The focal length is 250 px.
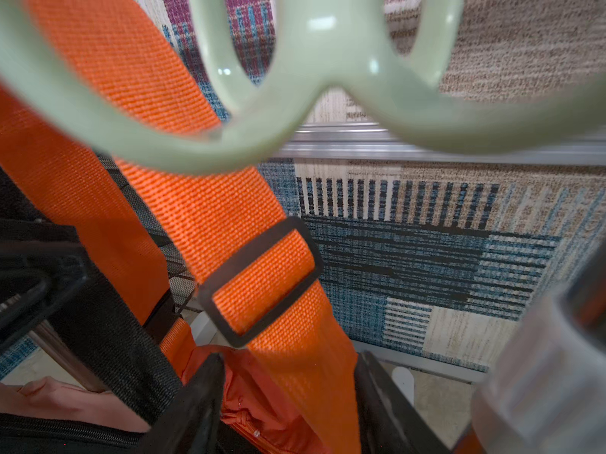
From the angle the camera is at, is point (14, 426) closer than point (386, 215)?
Yes

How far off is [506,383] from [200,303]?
0.09 metres

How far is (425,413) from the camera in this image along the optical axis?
401 mm

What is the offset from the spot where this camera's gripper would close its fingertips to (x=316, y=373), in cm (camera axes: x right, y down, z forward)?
(1.0, 1.0, 1.7)

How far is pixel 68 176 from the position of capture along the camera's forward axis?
127 millimetres

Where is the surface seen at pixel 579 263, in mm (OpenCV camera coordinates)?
(325, 40, 319)

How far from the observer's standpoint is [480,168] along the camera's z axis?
297mm

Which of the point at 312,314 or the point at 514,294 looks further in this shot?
the point at 514,294

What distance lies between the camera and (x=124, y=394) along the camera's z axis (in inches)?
5.12

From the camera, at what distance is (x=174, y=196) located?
76mm

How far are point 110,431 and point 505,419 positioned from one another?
1.016 feet

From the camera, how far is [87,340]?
122mm

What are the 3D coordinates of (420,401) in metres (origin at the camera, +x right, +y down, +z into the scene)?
(0.183, 0.256, 0.413)

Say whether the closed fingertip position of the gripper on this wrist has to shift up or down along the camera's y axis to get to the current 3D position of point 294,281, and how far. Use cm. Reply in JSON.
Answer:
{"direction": "up", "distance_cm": 3.0}

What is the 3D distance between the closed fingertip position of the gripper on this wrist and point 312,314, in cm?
2.2

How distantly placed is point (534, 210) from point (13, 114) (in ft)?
1.43

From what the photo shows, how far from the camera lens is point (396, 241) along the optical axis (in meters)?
0.38

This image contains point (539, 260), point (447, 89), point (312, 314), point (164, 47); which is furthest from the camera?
point (539, 260)

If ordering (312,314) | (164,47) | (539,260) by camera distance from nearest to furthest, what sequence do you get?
(164,47), (312,314), (539,260)

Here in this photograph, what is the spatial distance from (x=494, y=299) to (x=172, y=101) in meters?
0.45

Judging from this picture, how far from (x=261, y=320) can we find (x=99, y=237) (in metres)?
0.12

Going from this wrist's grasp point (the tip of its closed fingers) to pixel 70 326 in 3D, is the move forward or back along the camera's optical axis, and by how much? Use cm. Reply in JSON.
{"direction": "forward", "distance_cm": 2.3}

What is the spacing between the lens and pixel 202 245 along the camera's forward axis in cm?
8.1

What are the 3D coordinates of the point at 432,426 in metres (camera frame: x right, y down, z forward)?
(0.189, 0.273, 0.388)

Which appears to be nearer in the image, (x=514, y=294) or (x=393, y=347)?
(x=514, y=294)

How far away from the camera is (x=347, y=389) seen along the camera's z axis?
126mm

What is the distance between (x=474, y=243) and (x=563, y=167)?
11.4 centimetres
